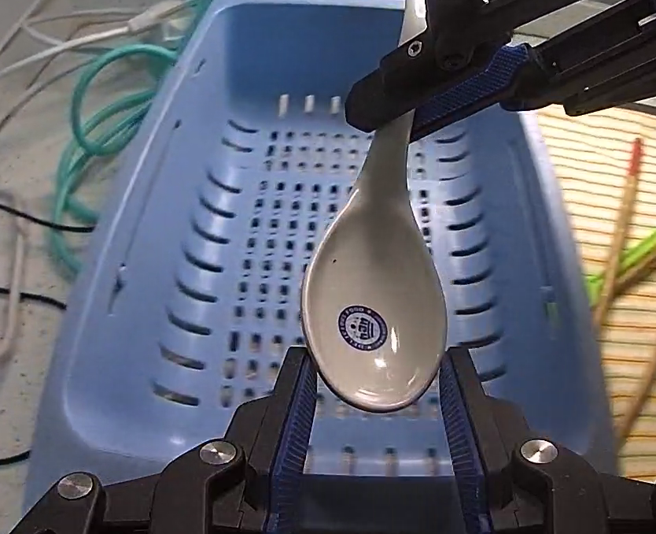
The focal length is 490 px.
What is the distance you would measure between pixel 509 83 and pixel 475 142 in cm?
14.3

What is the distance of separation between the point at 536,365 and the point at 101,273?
165 mm

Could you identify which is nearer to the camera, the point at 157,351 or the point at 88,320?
the point at 88,320

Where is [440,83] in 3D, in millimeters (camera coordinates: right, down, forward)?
(32, -53, 130)

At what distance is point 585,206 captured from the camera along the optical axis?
0.236 m

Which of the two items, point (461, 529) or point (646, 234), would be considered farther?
point (646, 234)

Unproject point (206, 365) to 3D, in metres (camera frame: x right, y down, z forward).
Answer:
(-0.057, 0.046, 0.218)

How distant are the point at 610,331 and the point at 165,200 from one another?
214mm

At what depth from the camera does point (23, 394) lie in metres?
0.215

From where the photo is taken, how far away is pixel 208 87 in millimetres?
259

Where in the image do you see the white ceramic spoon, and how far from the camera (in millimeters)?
(375, 294), 134 millimeters

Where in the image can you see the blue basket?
(198, 216)

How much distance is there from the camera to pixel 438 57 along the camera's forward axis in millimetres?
120

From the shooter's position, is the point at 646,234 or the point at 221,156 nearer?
the point at 646,234

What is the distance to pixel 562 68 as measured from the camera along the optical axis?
13.5 cm

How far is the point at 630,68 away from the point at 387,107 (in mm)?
81

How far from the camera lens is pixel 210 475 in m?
0.076

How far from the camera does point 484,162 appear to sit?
0.256 m

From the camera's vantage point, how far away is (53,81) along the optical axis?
1.201 feet
